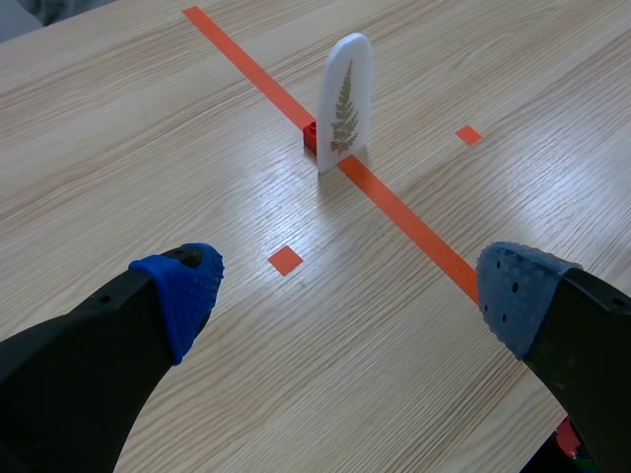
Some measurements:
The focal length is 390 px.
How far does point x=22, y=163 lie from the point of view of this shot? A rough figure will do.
Around 13 inches.
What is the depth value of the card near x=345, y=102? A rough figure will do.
Around 11 inches.
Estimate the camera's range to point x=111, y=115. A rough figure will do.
Around 14 inches.
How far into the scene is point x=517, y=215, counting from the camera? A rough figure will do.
Around 13 inches.
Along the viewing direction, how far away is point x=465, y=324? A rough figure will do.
Around 11 inches.
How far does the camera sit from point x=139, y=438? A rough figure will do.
Around 10 inches.
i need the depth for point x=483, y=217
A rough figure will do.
Around 13 inches.
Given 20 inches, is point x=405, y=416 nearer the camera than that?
Yes.
